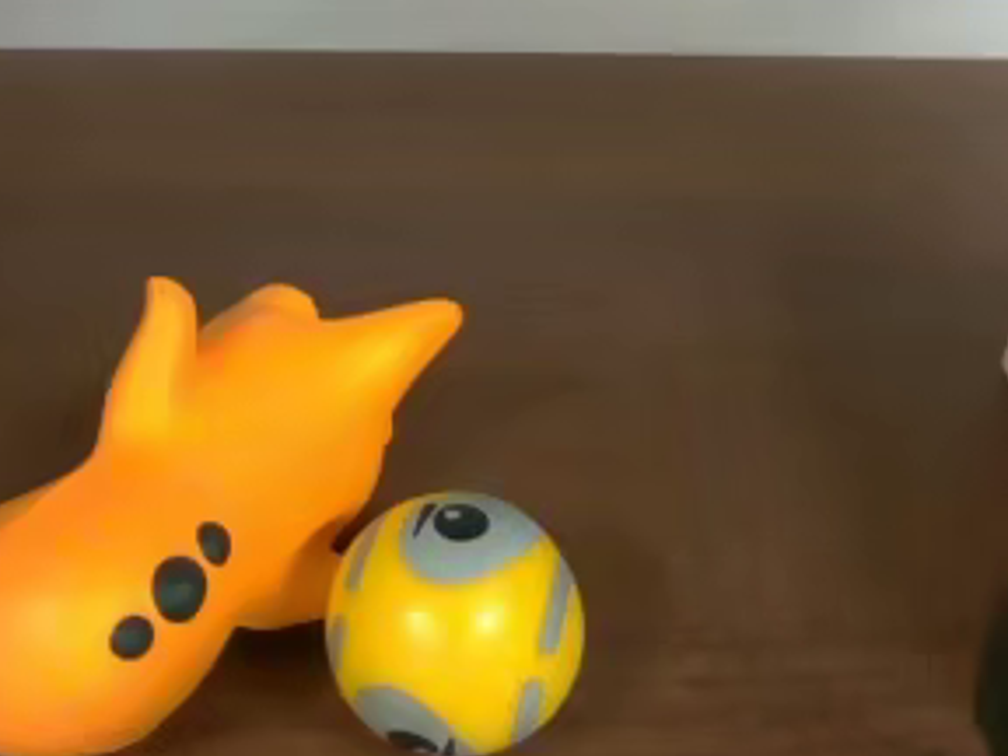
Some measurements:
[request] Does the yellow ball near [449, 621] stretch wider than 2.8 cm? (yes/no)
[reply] Yes
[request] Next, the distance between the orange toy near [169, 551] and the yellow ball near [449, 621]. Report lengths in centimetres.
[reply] 6.4 cm
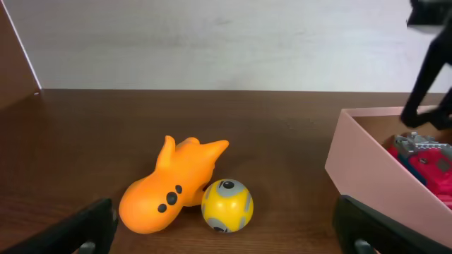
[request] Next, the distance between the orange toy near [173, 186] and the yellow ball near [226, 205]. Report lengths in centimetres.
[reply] 6.5 cm
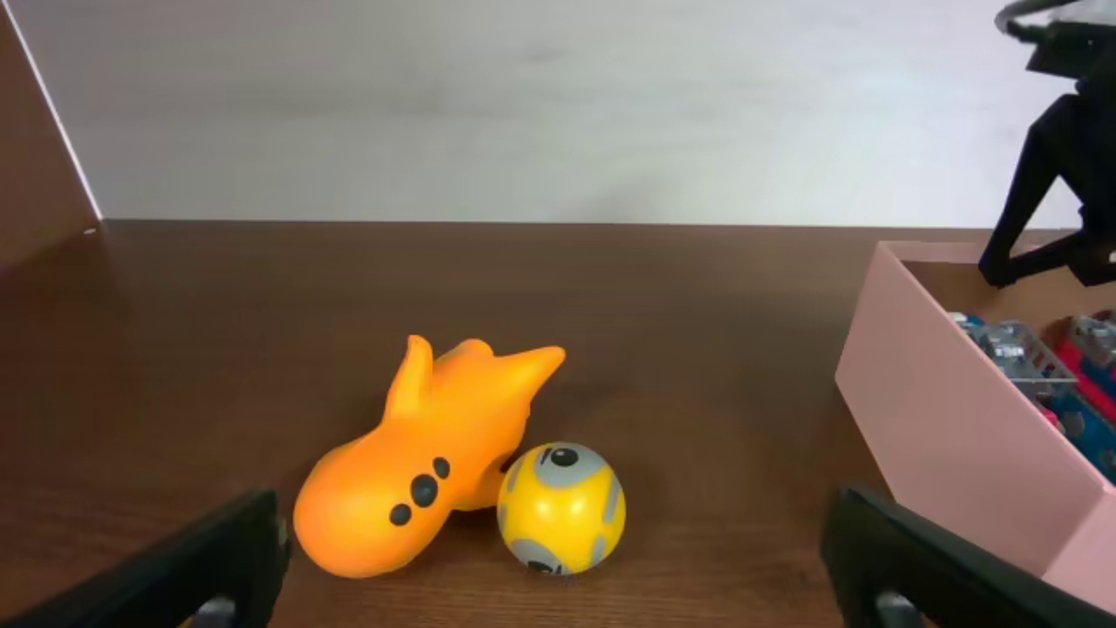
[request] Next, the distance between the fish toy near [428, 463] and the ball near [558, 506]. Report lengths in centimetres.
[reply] 6.1 cm
